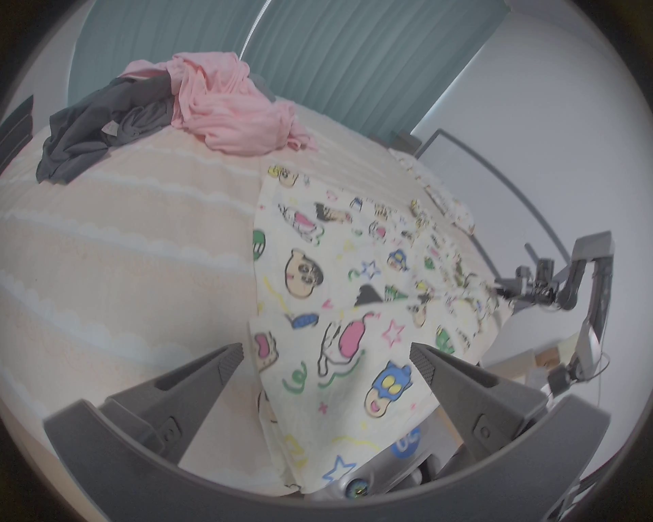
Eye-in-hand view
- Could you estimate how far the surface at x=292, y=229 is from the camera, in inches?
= 7.5
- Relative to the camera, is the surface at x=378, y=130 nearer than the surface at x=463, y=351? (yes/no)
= no
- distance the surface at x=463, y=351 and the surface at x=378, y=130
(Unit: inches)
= 76.1
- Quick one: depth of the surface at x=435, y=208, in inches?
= 29.5
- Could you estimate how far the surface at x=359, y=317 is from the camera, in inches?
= 5.7
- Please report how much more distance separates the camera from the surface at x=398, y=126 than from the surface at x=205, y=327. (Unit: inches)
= 52.4
